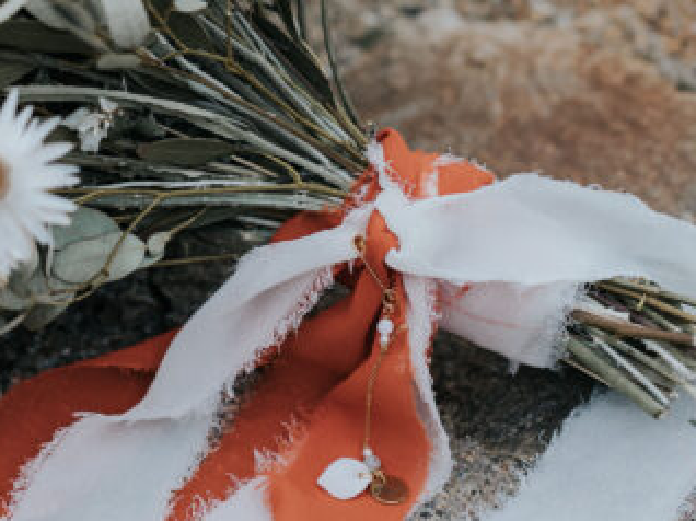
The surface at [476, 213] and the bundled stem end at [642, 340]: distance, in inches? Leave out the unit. 2.6
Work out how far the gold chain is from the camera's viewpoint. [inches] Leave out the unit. 24.1
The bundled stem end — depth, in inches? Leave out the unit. 24.4
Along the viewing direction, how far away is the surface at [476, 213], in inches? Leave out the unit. 24.1
